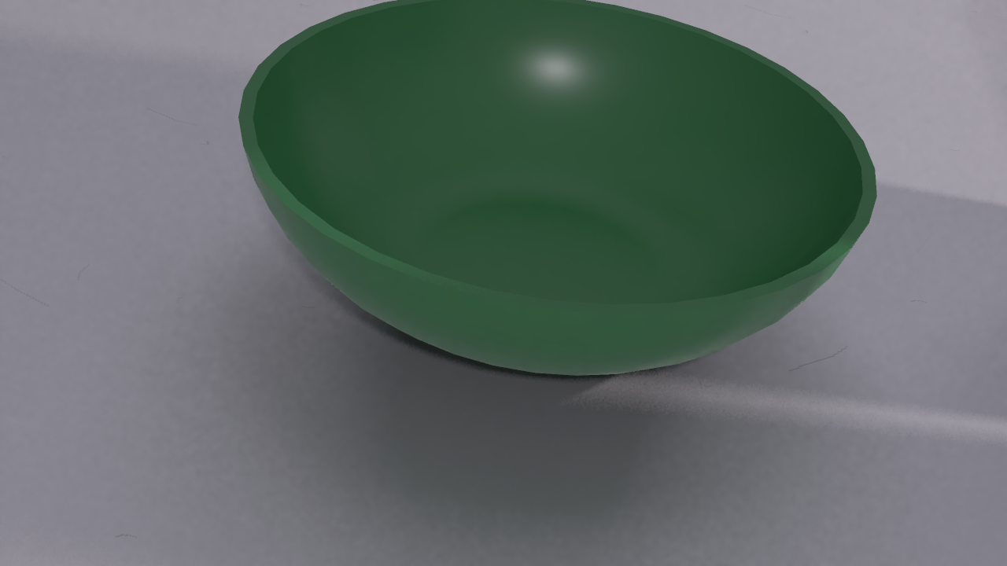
distance camera to the bowl at <554, 178>: 424mm
distance camera to the spot at pixel <274, 505>: 323mm
distance camera to the spot at pixel <278, 362>: 359mm
distance camera to the spot at pixel <418, 115>: 420mm
distance camera to the spot at pixel <825, 88>: 493mm
distance camera to the spot at pixel <548, 361>: 333mm
the spot at pixel <734, 208> depth estimate: 406mm
